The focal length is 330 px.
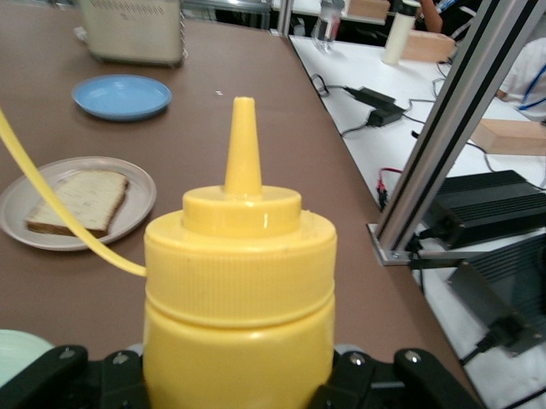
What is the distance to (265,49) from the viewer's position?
3.902ft

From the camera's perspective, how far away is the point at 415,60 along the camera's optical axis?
4.509 ft

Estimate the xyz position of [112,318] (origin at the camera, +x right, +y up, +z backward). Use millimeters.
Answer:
(-184, -127, -370)

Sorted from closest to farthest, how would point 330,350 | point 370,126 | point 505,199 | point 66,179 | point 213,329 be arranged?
point 213,329
point 330,350
point 66,179
point 505,199
point 370,126

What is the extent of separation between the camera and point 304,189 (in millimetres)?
600

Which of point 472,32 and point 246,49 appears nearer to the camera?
point 472,32

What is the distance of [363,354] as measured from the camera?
0.113 m

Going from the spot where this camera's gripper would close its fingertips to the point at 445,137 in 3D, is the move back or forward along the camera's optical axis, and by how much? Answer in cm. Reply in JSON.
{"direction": "forward", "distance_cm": 20.8}

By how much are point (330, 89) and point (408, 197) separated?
646 mm

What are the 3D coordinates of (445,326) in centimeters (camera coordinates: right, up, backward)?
(22.3, -15.8, -42.8)

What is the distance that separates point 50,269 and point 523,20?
1.862ft

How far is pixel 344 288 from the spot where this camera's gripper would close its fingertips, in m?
0.306

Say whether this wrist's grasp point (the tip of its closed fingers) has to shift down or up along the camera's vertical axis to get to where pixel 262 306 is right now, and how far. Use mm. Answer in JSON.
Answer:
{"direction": "up", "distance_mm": 35}

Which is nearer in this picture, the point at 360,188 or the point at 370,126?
the point at 360,188

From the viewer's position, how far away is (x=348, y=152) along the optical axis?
2.375 feet

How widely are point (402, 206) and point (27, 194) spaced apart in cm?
53.4

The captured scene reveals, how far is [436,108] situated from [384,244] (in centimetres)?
20.9

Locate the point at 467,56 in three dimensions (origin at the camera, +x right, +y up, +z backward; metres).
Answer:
(0.194, 0.150, -0.329)

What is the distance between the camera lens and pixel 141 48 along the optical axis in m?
0.882

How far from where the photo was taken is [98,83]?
29.69 inches

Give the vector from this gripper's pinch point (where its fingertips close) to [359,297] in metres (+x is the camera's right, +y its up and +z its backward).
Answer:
(0.123, -0.063, -0.275)

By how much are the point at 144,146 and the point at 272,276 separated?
2.030 feet

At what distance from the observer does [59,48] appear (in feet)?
3.080

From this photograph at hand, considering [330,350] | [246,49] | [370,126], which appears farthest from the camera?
[246,49]

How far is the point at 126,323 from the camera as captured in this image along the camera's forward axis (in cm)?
36.8

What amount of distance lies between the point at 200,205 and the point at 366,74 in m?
1.207

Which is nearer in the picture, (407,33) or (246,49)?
(246,49)
